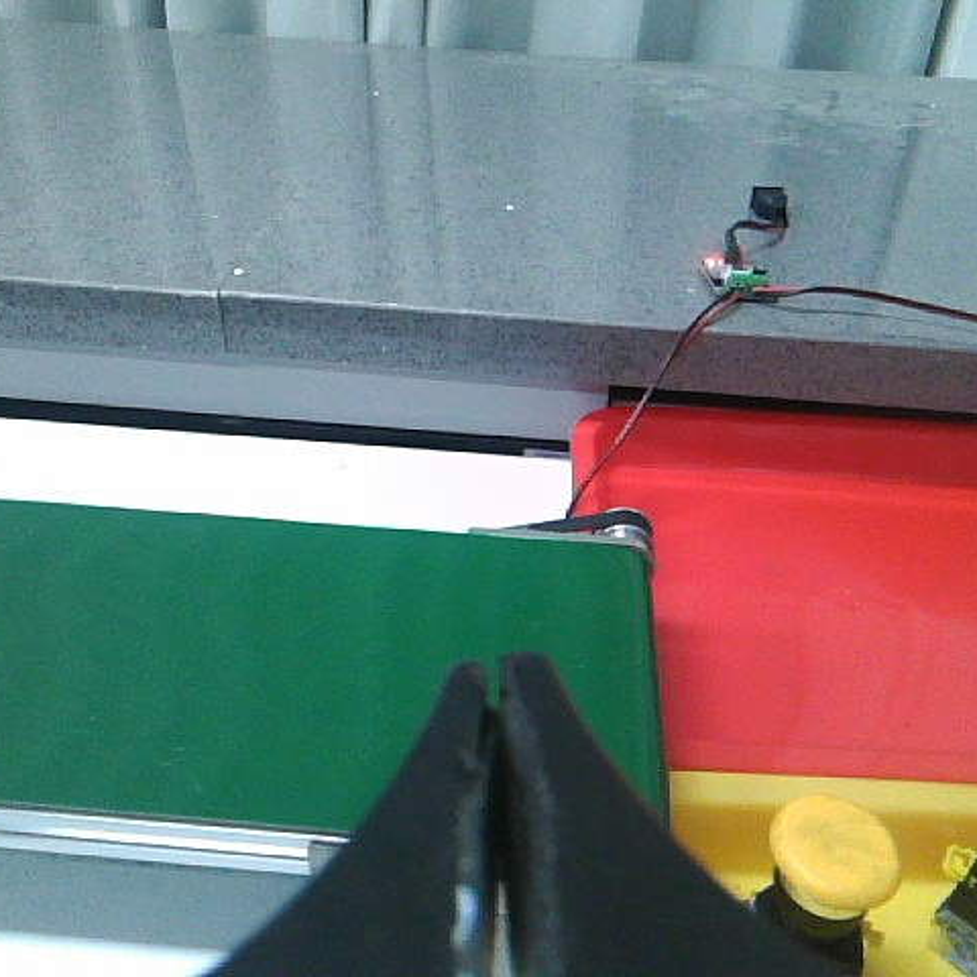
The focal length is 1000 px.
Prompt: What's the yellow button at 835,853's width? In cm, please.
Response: 3.7 centimetres.

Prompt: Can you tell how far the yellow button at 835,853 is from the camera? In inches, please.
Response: 11.8 inches.

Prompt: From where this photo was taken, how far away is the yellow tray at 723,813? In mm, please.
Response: 370 millimetres.

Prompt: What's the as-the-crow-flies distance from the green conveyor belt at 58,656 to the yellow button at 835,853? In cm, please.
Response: 26.8 centimetres.

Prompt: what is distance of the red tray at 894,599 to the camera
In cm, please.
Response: 50.6 centimetres.

